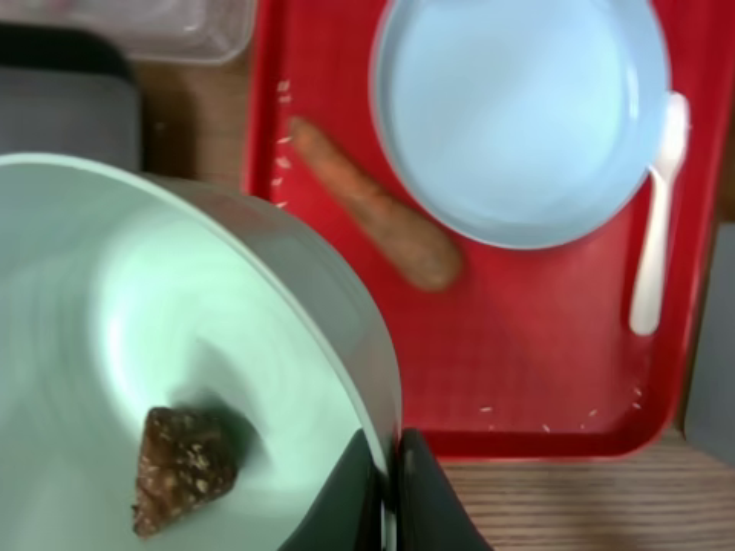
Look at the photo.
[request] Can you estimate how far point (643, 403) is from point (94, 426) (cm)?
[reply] 34.2 cm
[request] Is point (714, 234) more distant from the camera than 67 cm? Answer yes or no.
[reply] no
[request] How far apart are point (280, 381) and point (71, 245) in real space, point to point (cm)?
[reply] 6.5 cm
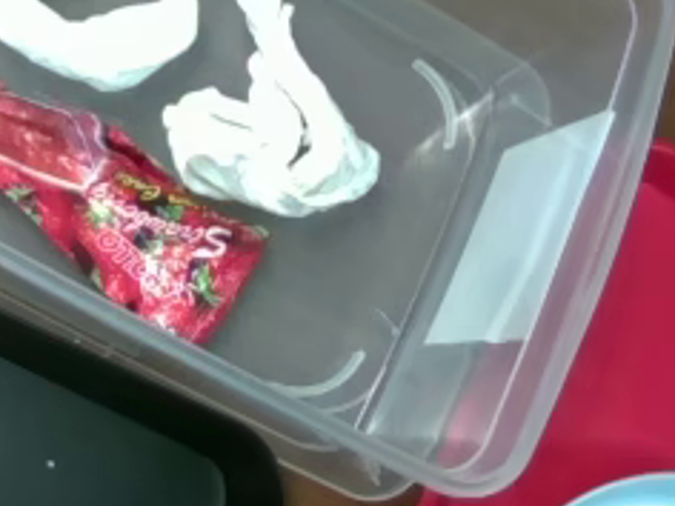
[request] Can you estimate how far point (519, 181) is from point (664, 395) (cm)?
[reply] 11.9 cm
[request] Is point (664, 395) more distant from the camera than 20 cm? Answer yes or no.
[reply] yes
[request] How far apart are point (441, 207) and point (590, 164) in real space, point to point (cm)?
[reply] 8.9 cm
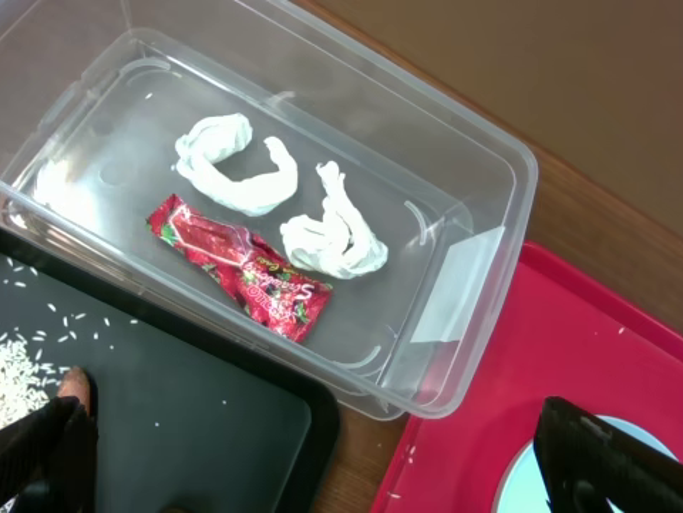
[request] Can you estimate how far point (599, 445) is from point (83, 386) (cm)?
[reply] 28.3 cm
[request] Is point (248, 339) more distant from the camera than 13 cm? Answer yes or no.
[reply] yes
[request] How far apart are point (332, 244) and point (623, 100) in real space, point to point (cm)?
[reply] 25.7 cm
